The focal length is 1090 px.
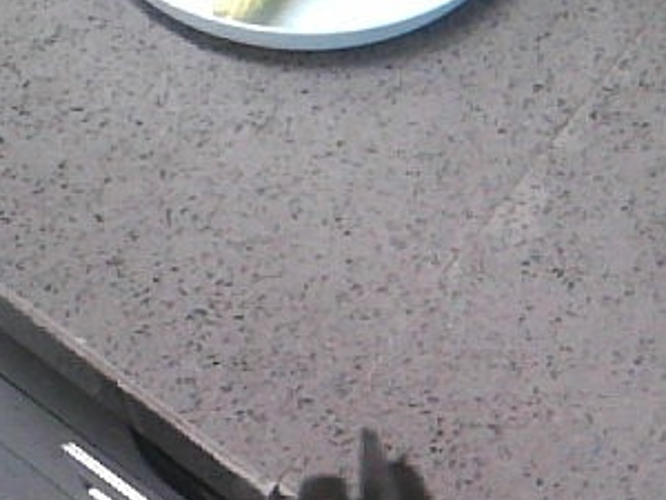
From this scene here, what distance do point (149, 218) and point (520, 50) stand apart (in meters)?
0.15

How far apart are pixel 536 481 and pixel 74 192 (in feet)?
0.57

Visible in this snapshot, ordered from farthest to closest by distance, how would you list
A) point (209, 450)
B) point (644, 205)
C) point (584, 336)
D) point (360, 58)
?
1. point (360, 58)
2. point (644, 205)
3. point (584, 336)
4. point (209, 450)

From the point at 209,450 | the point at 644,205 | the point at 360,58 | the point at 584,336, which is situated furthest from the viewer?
the point at 360,58

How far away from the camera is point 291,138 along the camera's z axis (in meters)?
0.38

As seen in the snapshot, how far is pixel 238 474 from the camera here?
1.048 ft

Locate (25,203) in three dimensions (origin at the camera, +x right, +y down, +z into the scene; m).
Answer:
(-0.101, -0.015, 0.360)

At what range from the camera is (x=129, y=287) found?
346 millimetres

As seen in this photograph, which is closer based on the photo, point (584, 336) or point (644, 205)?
point (584, 336)

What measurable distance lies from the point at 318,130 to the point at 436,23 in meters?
0.07

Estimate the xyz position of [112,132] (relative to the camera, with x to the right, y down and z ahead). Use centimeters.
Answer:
(-7.6, -4.0, 37.5)

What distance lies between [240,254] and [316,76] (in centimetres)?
7.7

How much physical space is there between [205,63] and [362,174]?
72mm

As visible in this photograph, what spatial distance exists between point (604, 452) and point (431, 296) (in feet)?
0.23

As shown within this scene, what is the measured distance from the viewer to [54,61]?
1.278 feet

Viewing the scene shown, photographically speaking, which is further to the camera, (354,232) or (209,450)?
(354,232)

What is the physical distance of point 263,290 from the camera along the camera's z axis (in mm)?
348

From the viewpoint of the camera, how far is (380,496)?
4.20 inches

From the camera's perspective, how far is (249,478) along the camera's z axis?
1.044 feet

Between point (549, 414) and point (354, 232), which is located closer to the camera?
point (549, 414)

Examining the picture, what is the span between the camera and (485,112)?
1.270 ft

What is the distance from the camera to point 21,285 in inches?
13.59

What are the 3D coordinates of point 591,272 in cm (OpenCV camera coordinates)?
(8.5, 0.7, 35.7)
